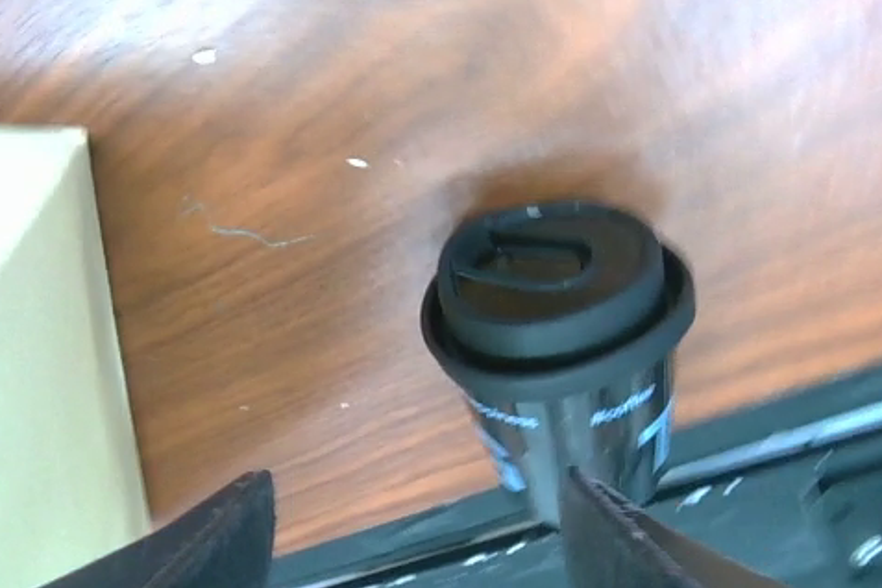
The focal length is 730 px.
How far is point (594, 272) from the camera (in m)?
0.23
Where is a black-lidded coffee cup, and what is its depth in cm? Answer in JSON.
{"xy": [559, 306], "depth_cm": 22.0}
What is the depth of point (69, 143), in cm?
28.1
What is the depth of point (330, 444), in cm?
34.9
